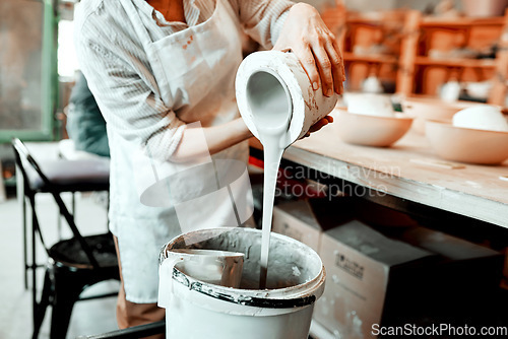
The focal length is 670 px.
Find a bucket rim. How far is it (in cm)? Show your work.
Position in the image: (255, 294)
Edges: (160, 262), (322, 292)
Size in pixels = √((322 - 160)² + (292 - 262)²) = 165 px
Real size ≈ 29.7 cm
Depth = focal length × real size / size in pixels = 670 × 29.7 / 165 = 120.6 cm
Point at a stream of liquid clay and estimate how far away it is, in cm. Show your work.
Position in the image: (272, 161)
Edges: (262, 287), (276, 100)
Size in pixels = √((276 - 262)² + (287 - 100)²) = 188 px
Real size ≈ 39.2 cm
Depth = focal length × real size / size in pixels = 670 × 39.2 / 188 = 139.7 cm
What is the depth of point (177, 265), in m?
1.27
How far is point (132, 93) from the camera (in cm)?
159.4
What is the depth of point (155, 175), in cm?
173.0
